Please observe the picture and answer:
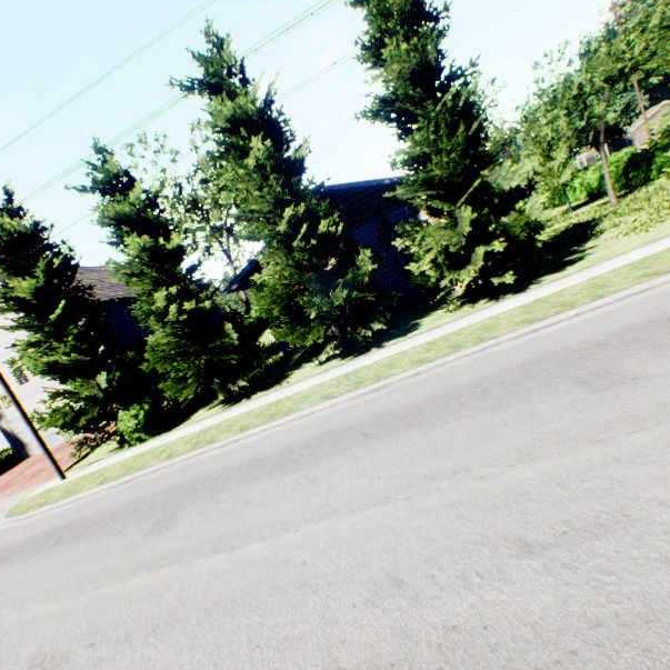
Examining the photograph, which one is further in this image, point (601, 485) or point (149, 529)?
point (149, 529)

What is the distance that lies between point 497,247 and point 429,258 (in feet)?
6.75

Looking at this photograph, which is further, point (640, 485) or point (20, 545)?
point (20, 545)

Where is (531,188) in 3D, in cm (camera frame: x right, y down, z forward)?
(609, -454, 1122)

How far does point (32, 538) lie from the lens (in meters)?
9.28

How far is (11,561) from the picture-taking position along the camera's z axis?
8313 mm

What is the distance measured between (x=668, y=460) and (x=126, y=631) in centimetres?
648

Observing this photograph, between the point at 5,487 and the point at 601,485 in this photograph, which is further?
the point at 5,487

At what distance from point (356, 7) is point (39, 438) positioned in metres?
19.1

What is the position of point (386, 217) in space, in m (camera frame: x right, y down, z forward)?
(2.27, -5.24, 16.00)

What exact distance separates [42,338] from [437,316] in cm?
1522

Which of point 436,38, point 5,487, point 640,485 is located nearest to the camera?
point 640,485

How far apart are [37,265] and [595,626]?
18450 millimetres

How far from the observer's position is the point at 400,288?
54.4 ft

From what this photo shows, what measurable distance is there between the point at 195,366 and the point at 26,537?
21.6 feet

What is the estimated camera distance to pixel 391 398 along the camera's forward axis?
7.95 m

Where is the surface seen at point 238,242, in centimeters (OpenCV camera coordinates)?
(-1782, -1691, 6538)

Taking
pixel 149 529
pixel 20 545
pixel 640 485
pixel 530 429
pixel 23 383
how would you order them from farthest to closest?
pixel 23 383, pixel 20 545, pixel 149 529, pixel 530 429, pixel 640 485

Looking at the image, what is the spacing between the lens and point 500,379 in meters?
6.60

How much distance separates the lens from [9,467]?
2280cm

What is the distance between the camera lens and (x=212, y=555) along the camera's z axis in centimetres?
517

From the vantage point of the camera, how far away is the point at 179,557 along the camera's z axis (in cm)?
548

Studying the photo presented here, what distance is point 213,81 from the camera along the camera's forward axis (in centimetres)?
1163
